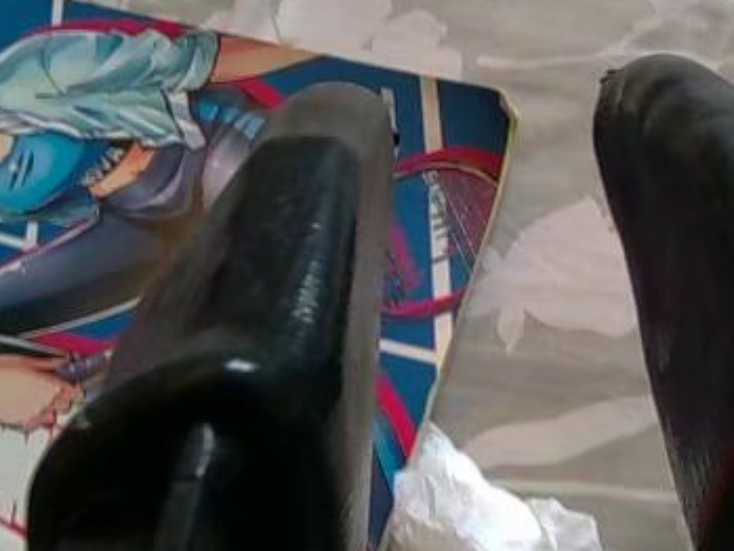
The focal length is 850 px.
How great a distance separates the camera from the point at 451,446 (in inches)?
8.44

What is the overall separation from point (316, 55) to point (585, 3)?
0.307 feet

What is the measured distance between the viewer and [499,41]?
0.876 ft

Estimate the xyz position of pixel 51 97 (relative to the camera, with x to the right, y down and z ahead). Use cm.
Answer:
(-9.0, -5.1, 25.6)

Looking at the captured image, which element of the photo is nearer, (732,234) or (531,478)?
(732,234)

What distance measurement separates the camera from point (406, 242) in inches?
8.88

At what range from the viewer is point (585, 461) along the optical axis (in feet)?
0.711

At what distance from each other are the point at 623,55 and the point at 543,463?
133 mm

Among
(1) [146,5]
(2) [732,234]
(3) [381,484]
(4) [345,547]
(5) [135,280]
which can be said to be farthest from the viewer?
(1) [146,5]

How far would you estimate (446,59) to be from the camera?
265 millimetres

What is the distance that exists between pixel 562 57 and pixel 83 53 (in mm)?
145

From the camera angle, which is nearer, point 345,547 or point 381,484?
point 345,547

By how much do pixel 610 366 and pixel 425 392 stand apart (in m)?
0.053

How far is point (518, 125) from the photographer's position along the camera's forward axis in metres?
0.253

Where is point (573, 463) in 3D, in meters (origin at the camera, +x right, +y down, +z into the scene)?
(0.053, 0.049, 0.216)

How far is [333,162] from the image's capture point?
0.266 ft

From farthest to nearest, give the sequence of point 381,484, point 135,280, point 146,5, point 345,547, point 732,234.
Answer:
point 146,5
point 135,280
point 381,484
point 345,547
point 732,234

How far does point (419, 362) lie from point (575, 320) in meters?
0.047

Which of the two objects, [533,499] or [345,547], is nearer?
[345,547]

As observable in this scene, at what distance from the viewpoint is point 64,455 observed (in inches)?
2.94

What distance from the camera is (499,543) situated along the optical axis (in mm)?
205

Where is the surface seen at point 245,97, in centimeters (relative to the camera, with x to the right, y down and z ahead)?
(-3.4, -5.1, 24.9)

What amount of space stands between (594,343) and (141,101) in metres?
0.146
